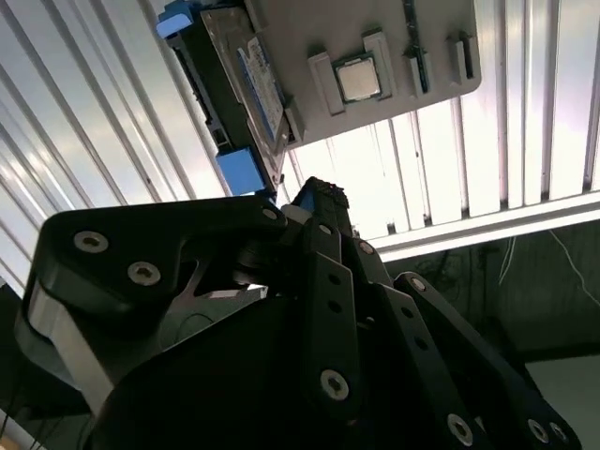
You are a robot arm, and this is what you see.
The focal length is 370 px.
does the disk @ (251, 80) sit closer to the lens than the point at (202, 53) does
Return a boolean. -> false
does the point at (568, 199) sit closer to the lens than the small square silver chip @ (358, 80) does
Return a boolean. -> false
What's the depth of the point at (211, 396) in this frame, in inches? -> 2.4 inches
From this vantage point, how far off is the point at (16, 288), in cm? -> 49.2 centimeters
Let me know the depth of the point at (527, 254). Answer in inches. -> 54.9 inches
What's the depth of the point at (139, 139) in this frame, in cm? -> 37.4 centimeters
